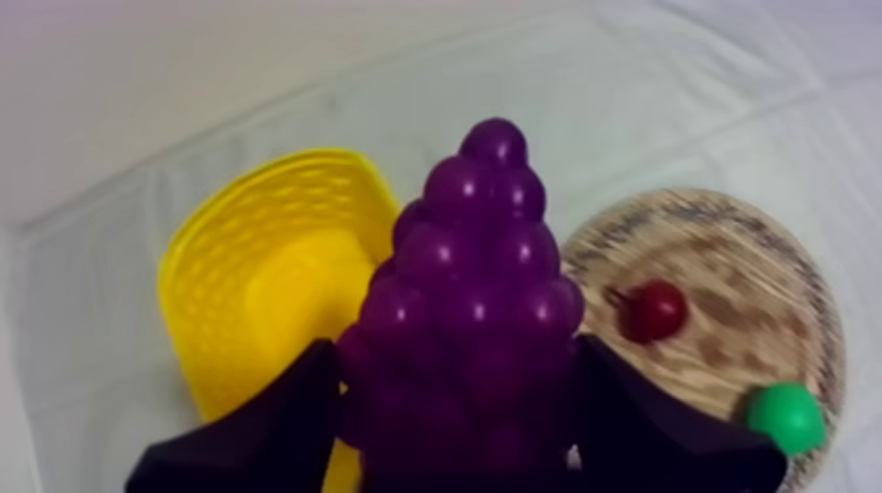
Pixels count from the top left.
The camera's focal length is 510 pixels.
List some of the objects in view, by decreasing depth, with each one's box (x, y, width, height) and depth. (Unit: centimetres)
yellow plastic basket: [159, 149, 239, 343], 45.7 cm
round wooden plate: [563, 190, 281, 303], 41.0 cm
red toy cherry: [608, 281, 80, 63], 37.9 cm
green ball: [747, 383, 79, 73], 32.8 cm

